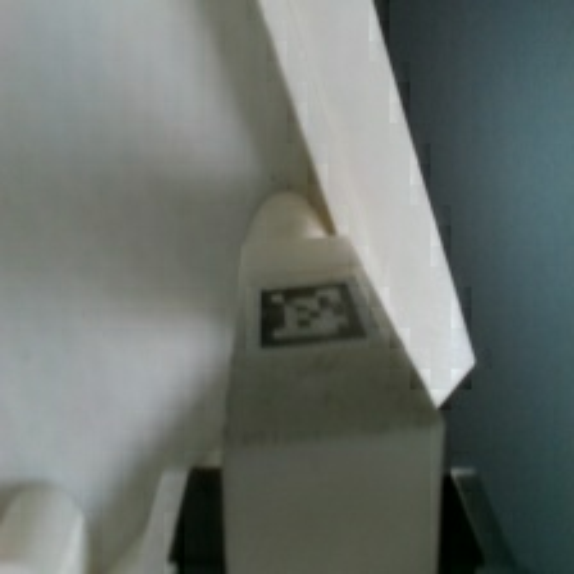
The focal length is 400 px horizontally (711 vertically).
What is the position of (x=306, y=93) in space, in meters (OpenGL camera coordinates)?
(0.004, 0.030, -0.115)

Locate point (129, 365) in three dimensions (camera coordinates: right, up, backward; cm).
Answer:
(-6.1, -1.7, -15.2)

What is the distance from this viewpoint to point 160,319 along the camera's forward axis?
15.0 cm

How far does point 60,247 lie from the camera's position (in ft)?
0.46

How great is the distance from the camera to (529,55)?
5.93 inches

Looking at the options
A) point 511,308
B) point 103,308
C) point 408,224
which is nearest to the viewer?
point 408,224

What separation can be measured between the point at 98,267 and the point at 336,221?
0.09 metres

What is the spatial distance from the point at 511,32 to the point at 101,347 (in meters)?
0.16

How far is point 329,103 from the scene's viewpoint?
0.384 ft

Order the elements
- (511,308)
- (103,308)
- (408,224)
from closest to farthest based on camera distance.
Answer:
(408,224)
(103,308)
(511,308)

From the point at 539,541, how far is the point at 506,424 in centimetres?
4.5

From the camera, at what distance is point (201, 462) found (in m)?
0.16

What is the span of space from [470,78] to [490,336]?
62 mm

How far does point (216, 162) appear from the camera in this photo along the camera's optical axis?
142 mm

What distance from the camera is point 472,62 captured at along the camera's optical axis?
14.9 centimetres

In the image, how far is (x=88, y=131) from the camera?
135 mm

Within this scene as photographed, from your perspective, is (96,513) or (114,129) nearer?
(114,129)

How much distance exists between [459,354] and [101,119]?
0.13 metres

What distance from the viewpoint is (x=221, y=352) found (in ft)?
0.51

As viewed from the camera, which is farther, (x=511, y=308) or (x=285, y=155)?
(x=511, y=308)

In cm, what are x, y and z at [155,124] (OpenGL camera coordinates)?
(-4.6, 3.0, -13.7)

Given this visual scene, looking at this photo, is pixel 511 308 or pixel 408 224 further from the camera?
pixel 511 308
